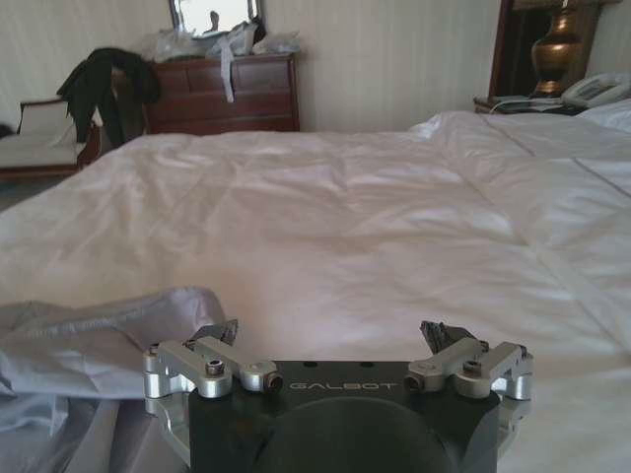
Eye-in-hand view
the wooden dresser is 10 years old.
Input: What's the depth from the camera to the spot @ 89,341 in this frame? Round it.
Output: 37 cm
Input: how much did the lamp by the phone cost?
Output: the photo can't show what the lamp cost.
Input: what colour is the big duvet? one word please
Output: white
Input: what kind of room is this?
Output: a bedroom, maybe a hotel room
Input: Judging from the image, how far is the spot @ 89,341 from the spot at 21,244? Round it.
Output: 44 cm
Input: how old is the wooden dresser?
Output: 10 years old
